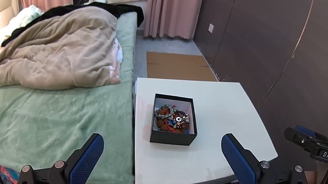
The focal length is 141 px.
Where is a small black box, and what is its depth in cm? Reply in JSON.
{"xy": [171, 137], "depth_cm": 31.1}
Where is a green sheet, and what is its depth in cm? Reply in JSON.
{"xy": [53, 117], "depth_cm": 32.4}
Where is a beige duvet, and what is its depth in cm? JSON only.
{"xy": [53, 60], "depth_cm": 40.3}
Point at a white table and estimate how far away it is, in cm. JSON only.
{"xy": [218, 108], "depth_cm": 44.6}
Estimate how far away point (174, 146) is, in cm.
33.3
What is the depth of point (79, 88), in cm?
41.8
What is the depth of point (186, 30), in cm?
172.5
